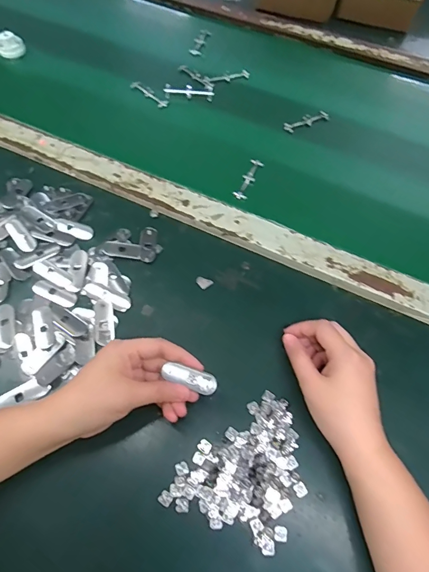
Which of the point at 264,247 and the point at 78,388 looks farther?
the point at 264,247

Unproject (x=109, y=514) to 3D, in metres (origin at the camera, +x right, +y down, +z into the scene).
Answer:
(-0.088, 0.191, 0.322)

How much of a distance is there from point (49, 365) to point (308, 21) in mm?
712

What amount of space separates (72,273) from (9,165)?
0.655ft

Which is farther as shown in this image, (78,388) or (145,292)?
(145,292)

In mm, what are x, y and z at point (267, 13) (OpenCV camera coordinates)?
(96, -496, 701)

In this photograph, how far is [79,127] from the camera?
62.5cm

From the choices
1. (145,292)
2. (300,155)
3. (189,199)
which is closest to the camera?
(145,292)

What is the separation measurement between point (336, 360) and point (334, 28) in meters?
0.649

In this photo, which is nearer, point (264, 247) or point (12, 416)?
point (12, 416)

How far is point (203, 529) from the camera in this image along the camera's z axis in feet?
1.047

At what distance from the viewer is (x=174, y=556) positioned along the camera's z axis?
31.2cm

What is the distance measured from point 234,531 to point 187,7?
0.806m

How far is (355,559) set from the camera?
307mm

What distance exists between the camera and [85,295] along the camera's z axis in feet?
1.364

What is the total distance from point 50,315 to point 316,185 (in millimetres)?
417

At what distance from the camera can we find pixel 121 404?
1.056 feet

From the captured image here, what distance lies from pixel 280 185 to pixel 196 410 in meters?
0.369

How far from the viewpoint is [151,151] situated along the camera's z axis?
610mm

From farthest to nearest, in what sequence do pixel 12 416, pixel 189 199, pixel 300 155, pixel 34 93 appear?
pixel 34 93, pixel 300 155, pixel 189 199, pixel 12 416

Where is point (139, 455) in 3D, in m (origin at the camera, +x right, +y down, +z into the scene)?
(-0.067, 0.152, 0.345)

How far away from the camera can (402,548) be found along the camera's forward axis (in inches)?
11.44

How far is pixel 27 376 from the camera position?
0.369m
